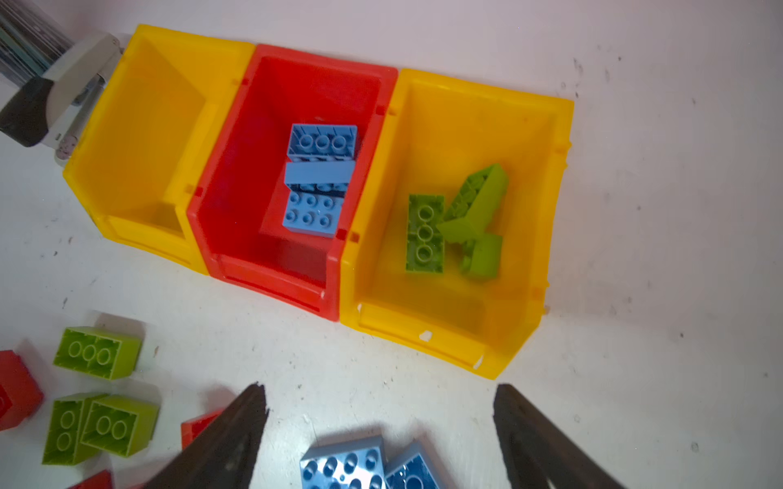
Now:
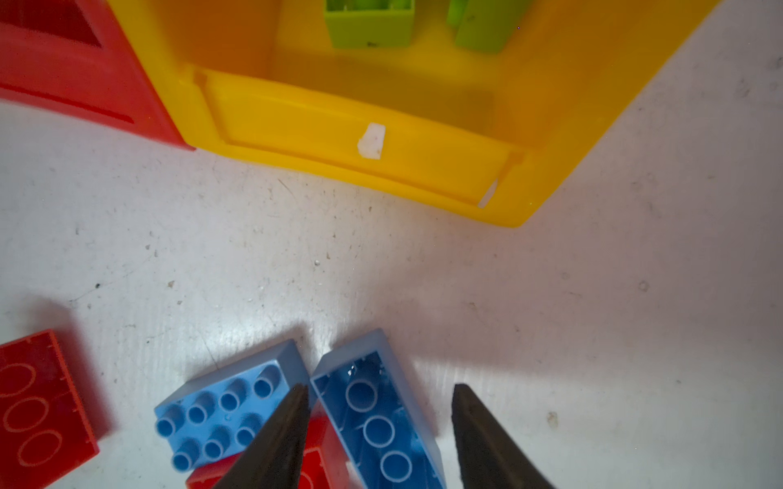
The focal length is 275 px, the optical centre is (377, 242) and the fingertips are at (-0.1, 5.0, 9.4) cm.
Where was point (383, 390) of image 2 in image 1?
[426, 482]
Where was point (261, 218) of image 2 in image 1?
[356, 352]
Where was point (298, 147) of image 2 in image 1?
[391, 331]
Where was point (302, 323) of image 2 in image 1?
[374, 421]
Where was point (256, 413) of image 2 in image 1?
[359, 480]
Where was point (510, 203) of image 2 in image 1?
[488, 368]
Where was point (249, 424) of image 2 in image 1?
[355, 486]
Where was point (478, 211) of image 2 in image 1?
[473, 370]
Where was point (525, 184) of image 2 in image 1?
[494, 361]
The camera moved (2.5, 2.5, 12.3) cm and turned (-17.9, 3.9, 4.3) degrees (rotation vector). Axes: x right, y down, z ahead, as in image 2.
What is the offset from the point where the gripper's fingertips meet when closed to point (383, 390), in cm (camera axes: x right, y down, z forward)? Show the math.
In image 1: (426, 482)
Lens distortion: small, but non-square pixels can throw off triangulation
Depth ~ 11.4 cm
Right of the camera ~ 0.3 cm
Down from the camera ~ 5.7 cm
From the fingertips = (right, down, depth) - fingertips = (0.3, 5.7, 11.4) - (-0.1, 5.0, 9.4) = (0.4, 0.7, 2.0) cm
Between the fingers? maybe
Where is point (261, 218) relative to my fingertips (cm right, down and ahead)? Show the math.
In image 1: (356, 352)
Lens distortion: small
Corrected for the turn = (356, 352) rotated by (17.9, -3.9, -4.3) degrees = (344, 263)
Parallax in x = 344 - 261 = 83 px
Pixels from centre = 344 - 377 = -33 px
Depth = (focal length * move right - pixels from centre * move ahead) / parallax = (275 * 2.5 - (-33) * 12.3) / 83 = (687.5 - (-405.9)) / 83 = 1093.4 / 83 = 13.2 cm
Right of the camera = (x - centre x) * depth / focal length = (261 - 377) * 13.2 / 275 = -5.6 cm
Down from the camera = (y - centre y) * depth / focal length = (218 - 242) * 13.2 / 275 = -1.2 cm
From the fingertips = (right, down, depth) - fingertips = (-5.6, -1.2, 13.2) - (-0.1, 5.0, 9.4) = (-5.5, -6.2, 3.8) cm
Between the fingers? no
